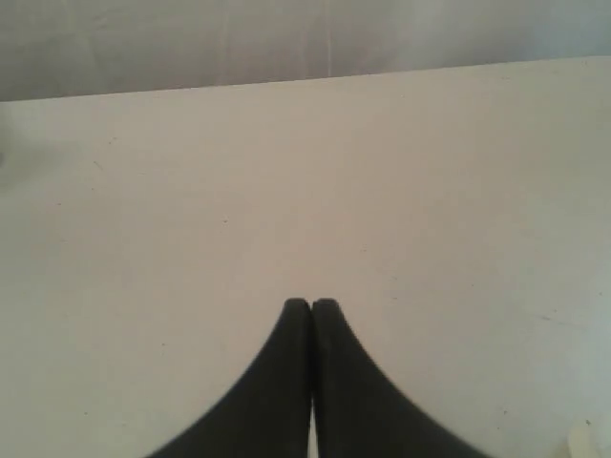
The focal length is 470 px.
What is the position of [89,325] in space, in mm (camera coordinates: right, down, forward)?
(-156, 86, 344)

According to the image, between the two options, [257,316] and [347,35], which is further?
[347,35]

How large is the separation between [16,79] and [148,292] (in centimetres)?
42.0

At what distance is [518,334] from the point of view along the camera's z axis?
336mm

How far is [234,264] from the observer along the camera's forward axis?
388mm

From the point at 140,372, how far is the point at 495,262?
282 millimetres

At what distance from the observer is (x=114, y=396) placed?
0.304 m

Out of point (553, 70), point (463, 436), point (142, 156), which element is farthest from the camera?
point (553, 70)

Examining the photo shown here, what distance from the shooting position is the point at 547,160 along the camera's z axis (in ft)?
1.604

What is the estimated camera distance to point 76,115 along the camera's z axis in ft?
1.894

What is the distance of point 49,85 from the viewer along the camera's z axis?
0.623 metres

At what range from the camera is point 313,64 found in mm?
621

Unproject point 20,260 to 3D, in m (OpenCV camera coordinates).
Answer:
(-0.234, 0.044, 0.393)

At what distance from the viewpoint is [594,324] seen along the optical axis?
13.45 inches

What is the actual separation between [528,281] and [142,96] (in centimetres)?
49.8

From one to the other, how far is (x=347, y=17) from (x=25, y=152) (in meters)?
0.402

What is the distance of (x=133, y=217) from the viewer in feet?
1.424

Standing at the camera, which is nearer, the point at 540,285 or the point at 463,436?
the point at 463,436

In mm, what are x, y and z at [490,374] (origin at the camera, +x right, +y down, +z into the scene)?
(123, 110, 313)

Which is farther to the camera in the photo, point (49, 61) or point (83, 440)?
point (49, 61)

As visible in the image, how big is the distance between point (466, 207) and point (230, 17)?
36.1cm

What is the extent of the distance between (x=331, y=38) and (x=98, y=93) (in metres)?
0.319

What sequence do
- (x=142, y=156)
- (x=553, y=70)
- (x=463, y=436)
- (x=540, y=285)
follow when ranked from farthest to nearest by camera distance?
(x=553, y=70) → (x=142, y=156) → (x=540, y=285) → (x=463, y=436)
